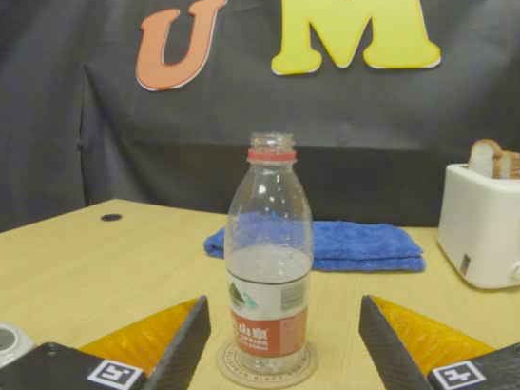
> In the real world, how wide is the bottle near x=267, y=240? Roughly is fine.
0.06 meters
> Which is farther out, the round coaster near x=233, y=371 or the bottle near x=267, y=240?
The round coaster
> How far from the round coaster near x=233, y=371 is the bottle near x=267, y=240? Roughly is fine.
0.16 meters
